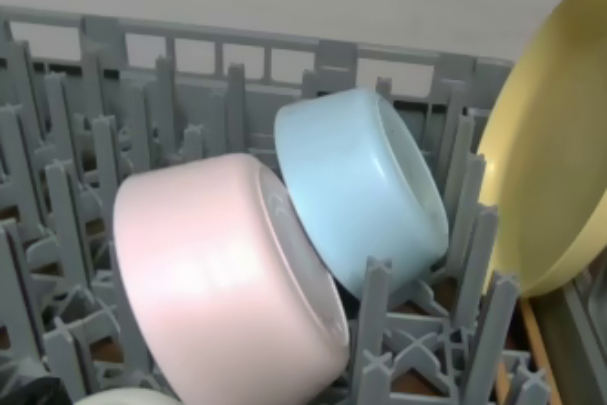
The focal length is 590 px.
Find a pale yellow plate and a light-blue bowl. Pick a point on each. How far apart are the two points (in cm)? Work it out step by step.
Pale yellow plate: pixel (576, 124), depth ≈ 33.2 cm
Light-blue bowl: pixel (358, 177), depth ≈ 26.8 cm
Gap across the image ≈ 12.7 cm
Depth gap = 33.2 - 26.8 = 6.4 cm
Total distance = √(gap across the image² + depth gap²) = √(12.7² + 6.4²) = 14.2 cm
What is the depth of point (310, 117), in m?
0.290
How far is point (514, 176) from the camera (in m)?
0.383
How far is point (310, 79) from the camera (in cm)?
46.7
